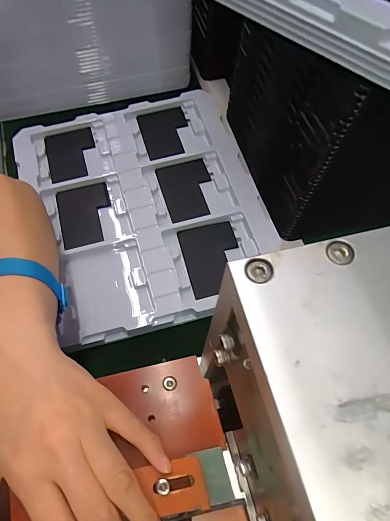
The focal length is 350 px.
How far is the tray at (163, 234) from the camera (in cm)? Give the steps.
Edge pixels: (61, 273), (271, 218)
True span ~ 26.8 cm
Span in the image = sqrt((271 - 61)**2 + (273 - 218)**2) = 217 px
Depth = focal length * true span / span in the image = 350 * 26.8 / 217 = 43.2 cm
